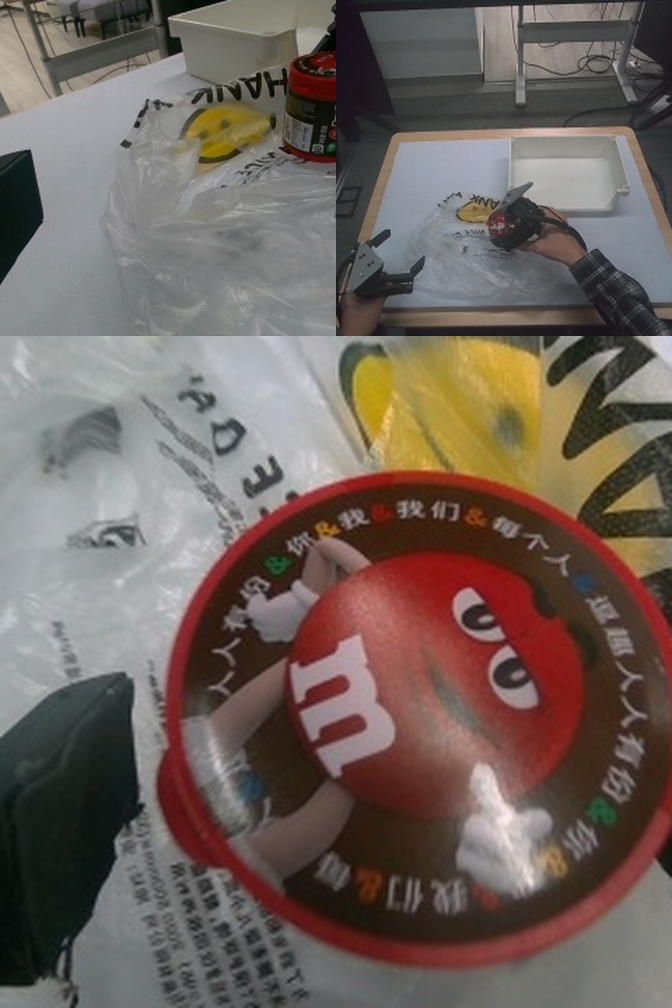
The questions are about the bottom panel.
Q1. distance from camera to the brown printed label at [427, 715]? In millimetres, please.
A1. Roughly 70mm.

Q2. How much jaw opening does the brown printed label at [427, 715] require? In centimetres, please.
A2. 5.9cm

